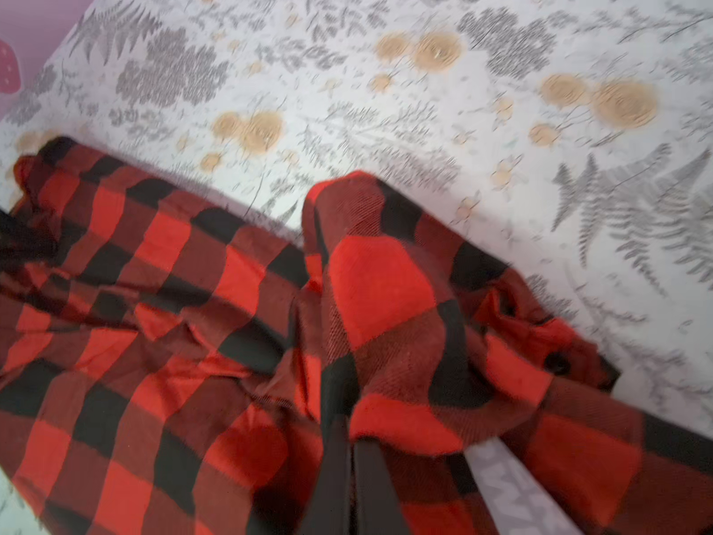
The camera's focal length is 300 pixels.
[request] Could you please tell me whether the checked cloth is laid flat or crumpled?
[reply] The checked cloth is crumpled.
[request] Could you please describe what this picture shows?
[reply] A red and black checked garment lies crumpled on a pale surface patterned with grey ferns and tan flowers, with dark gripper fingers at the bottom edge.
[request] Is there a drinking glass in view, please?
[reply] No, there isn't.
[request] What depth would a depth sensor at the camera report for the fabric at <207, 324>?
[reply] 21 cm
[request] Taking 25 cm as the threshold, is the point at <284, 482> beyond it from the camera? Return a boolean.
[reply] false
